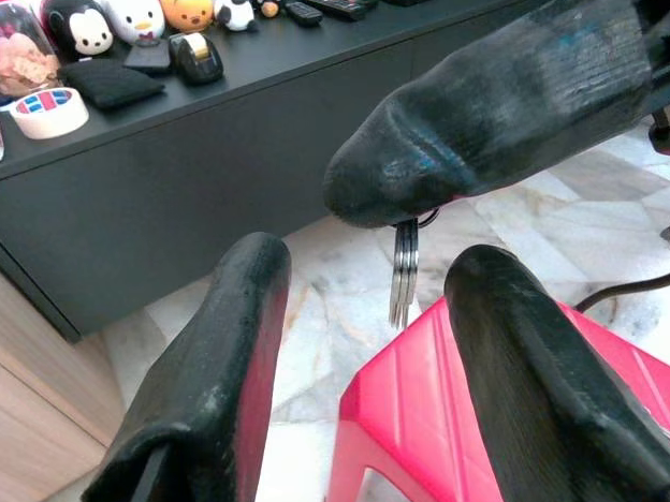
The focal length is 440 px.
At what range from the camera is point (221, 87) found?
0.679 m

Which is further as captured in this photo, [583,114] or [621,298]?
[621,298]

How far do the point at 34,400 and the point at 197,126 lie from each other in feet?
1.448

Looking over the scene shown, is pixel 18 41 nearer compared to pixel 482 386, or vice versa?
pixel 482 386

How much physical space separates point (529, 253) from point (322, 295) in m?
0.552

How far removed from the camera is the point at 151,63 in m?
0.700

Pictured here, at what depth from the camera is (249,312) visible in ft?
0.233

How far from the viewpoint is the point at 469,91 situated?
86 millimetres

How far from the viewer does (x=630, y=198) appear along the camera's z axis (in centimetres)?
124.7

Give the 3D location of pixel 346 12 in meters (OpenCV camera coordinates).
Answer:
(0.022, -0.467, 0.844)

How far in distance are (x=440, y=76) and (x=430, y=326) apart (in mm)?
433

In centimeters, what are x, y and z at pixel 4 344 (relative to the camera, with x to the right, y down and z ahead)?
(-40.7, 11.6, 53.4)

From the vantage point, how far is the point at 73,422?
631 mm

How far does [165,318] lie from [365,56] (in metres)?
0.773

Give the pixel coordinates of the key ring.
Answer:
(405, 275)

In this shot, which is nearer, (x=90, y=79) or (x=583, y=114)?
(x=583, y=114)

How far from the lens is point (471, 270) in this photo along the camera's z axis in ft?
0.314

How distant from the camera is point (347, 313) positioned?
1.046 meters
